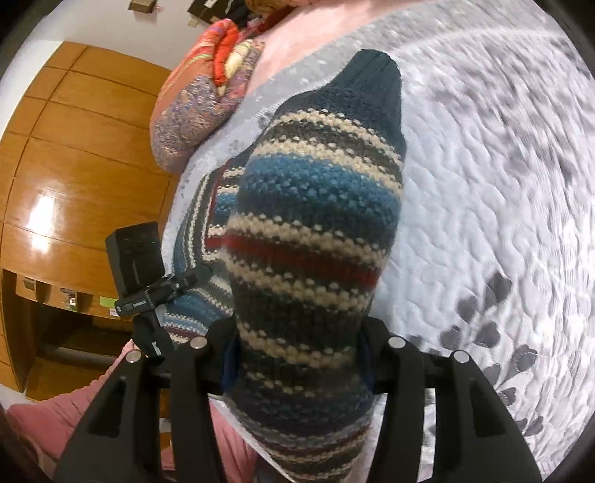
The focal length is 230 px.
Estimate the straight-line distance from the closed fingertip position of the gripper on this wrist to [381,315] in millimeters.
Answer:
97

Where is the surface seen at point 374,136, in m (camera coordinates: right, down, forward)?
(0.031, -0.043, 0.082)

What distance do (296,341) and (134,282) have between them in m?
0.232

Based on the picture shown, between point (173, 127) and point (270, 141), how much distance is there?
778mm

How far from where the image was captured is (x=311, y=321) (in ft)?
0.260

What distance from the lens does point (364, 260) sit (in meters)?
0.079

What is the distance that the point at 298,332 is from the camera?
0.261 feet

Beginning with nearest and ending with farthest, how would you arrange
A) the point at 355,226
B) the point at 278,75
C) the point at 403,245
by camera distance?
the point at 355,226
the point at 403,245
the point at 278,75

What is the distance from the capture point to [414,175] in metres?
0.192

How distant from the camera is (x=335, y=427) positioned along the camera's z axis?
8.6 centimetres

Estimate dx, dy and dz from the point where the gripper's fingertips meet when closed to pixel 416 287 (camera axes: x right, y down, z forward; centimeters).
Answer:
(9.8, 0.0, 4.1)

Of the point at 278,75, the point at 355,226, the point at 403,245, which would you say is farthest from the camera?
the point at 278,75

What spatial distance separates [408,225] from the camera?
187 mm

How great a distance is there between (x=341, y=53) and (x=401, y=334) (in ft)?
1.500

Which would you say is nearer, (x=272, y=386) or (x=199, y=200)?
(x=272, y=386)

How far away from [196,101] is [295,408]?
0.724m

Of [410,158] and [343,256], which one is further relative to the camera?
[410,158]

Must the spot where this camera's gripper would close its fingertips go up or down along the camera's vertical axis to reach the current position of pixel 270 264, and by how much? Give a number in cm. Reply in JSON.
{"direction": "up", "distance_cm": 2.9}

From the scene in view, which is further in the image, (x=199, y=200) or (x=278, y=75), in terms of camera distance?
(x=278, y=75)

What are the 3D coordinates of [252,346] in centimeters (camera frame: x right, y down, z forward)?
(-1.8, 4.2, 8.4)

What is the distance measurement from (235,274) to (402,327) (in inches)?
5.94

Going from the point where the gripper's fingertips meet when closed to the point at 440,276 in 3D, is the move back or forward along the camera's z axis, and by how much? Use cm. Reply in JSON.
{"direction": "forward", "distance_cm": 2.7}

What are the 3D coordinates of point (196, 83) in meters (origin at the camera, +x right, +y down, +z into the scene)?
(-0.297, -0.468, 0.499)

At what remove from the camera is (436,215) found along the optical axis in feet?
0.560

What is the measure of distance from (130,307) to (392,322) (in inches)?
10.56

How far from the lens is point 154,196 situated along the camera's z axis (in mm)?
1680

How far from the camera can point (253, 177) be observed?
0.279ft
